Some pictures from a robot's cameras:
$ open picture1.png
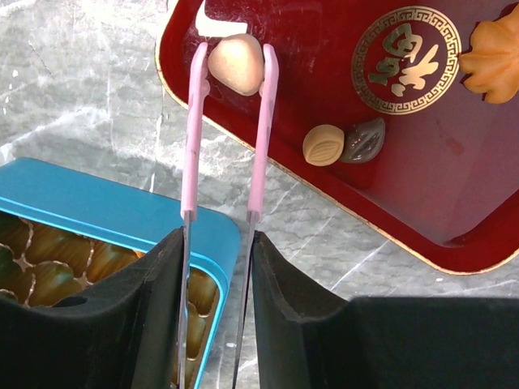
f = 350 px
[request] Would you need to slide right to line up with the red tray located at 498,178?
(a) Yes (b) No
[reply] (a)
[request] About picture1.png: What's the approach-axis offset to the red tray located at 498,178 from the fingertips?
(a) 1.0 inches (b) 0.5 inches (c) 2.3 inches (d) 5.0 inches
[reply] (c)
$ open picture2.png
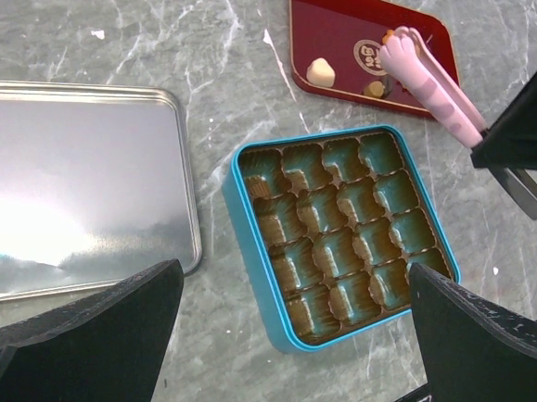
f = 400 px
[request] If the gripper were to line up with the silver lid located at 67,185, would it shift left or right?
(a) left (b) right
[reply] (a)
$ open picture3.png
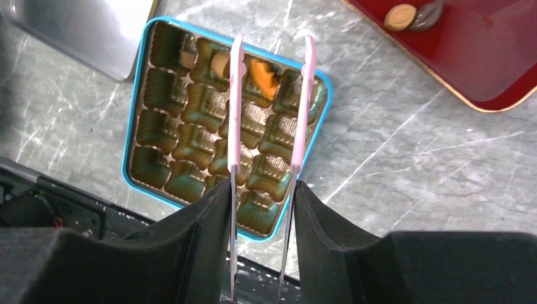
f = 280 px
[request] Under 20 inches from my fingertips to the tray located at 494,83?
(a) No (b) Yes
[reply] (b)
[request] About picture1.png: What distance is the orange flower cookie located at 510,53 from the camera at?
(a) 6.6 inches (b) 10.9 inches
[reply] (a)
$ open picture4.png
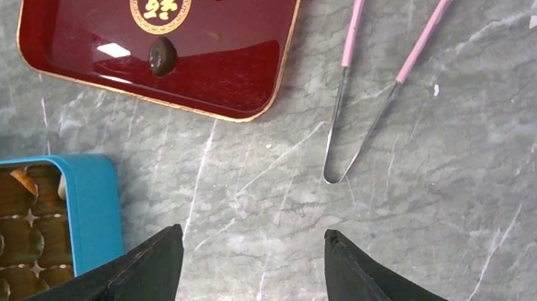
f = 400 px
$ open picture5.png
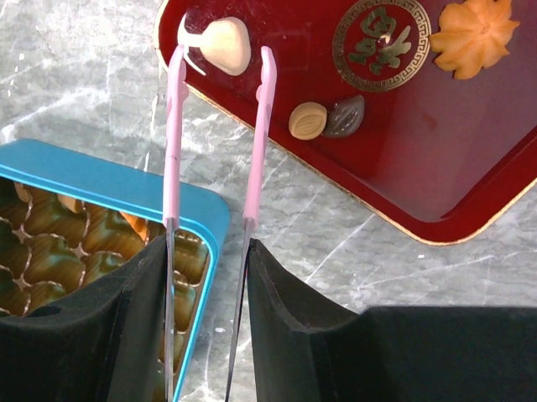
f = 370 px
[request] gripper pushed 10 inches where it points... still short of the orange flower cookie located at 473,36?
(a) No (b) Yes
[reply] (a)
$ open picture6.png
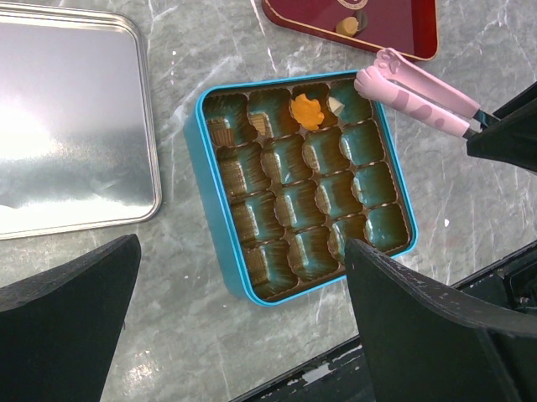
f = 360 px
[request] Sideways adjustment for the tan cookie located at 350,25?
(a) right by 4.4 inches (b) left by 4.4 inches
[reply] (a)
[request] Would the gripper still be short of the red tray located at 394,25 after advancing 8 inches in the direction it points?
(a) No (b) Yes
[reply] (b)
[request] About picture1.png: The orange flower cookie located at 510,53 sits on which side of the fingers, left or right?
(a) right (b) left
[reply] (a)
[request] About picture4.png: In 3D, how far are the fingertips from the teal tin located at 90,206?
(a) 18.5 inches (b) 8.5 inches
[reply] (b)
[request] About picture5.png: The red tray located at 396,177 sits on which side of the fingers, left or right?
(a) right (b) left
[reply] (a)
